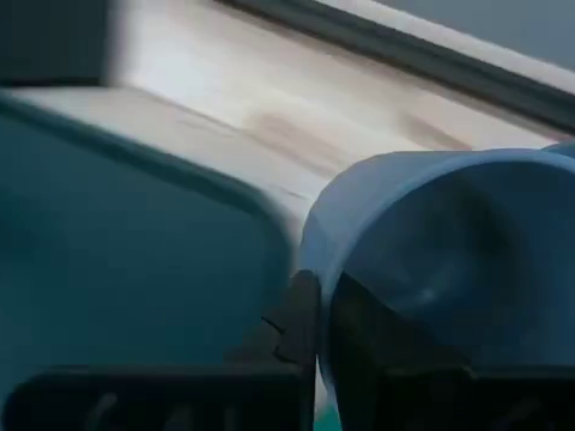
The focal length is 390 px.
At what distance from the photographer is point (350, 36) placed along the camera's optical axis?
31.3 cm

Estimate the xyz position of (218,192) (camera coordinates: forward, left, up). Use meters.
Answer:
(0.318, 0.057, 0.019)

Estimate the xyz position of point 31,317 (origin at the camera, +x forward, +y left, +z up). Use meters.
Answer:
(0.333, 0.225, -0.090)

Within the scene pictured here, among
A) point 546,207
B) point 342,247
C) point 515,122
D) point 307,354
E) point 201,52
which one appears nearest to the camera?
point 307,354

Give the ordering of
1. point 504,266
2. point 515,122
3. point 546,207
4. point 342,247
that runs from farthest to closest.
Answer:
point 515,122 > point 504,266 > point 546,207 > point 342,247

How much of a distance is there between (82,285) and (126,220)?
0.068 metres

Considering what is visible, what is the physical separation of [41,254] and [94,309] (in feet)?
0.232

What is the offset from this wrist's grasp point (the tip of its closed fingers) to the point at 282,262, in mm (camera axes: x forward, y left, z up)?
(196, 13, -18)

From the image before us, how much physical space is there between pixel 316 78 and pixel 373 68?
4.5 cm

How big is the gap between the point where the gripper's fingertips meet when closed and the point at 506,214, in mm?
75

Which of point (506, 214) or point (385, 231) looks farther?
point (385, 231)

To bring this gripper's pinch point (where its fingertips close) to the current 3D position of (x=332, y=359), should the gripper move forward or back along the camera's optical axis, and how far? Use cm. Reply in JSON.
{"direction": "back", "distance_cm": 2.0}

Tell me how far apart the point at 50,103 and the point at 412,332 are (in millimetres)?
386

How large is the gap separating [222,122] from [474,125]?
0.656ft

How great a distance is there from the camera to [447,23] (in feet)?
0.972

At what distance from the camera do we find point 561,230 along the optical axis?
0.386 ft

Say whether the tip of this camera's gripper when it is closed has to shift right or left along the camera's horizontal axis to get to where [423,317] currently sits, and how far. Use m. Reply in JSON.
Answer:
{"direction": "right", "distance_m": 0.046}

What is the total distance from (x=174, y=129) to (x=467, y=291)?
0.265 m

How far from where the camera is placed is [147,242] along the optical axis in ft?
1.060

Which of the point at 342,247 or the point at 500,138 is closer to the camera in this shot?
the point at 342,247

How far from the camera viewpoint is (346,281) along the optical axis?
95mm

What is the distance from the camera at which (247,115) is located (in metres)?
0.323

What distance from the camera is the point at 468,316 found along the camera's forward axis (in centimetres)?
14.8

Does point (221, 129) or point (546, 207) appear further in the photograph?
point (221, 129)

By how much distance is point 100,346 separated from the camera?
1.054ft

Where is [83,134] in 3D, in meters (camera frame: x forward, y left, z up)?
(0.340, 0.181, 0.072)

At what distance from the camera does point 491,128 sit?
0.295 meters
